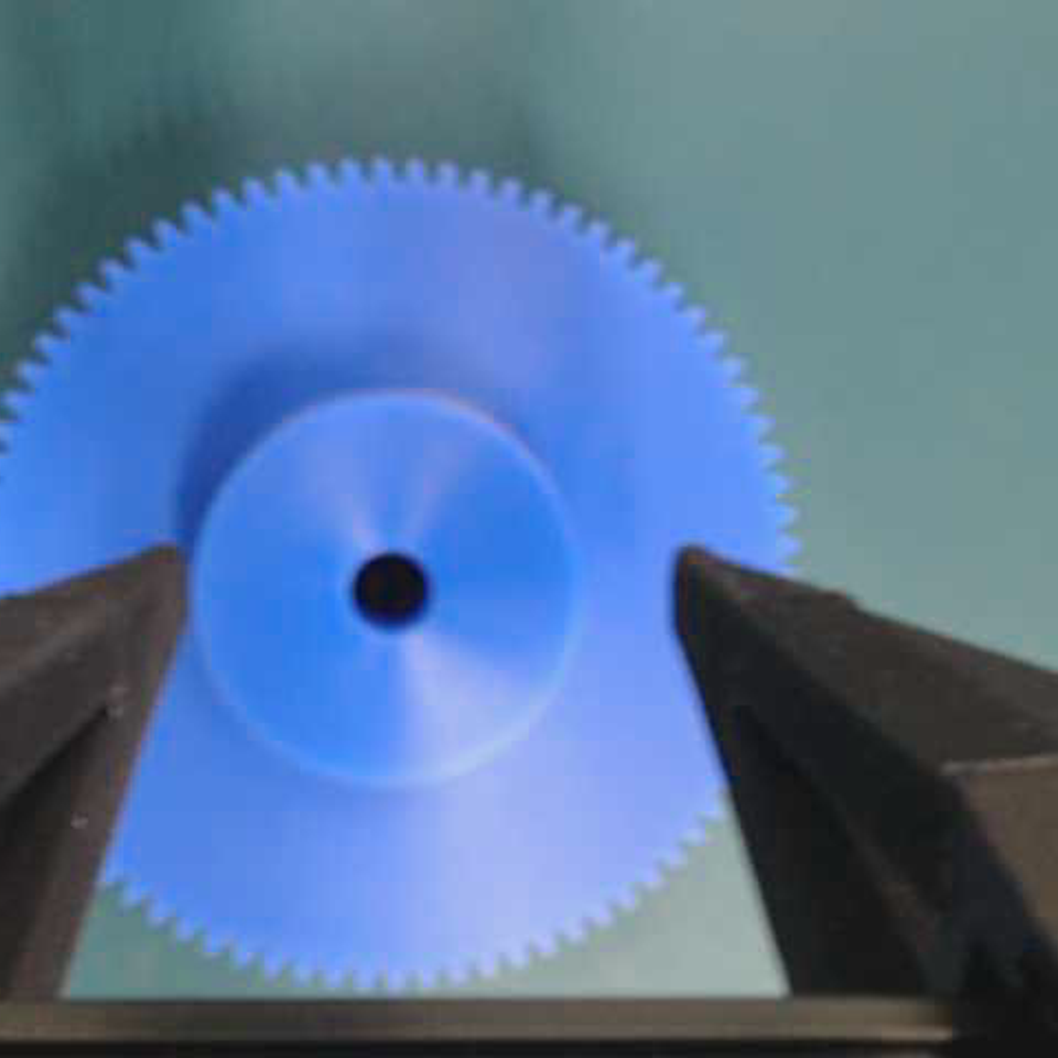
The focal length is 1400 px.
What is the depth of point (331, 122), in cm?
18.0
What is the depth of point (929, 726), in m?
0.104
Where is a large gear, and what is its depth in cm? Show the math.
Location: (389, 587)
Endpoints: (213, 202), (581, 932)
Apparent size = sqrt((581 - 213)^2 + (932 - 202)^2) = 818 px
Physical size: about 10.4 cm
Depth = focal length * physical size / apparent size = 1400 * 10.4 / 818 = 17.8 cm
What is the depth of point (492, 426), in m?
0.170
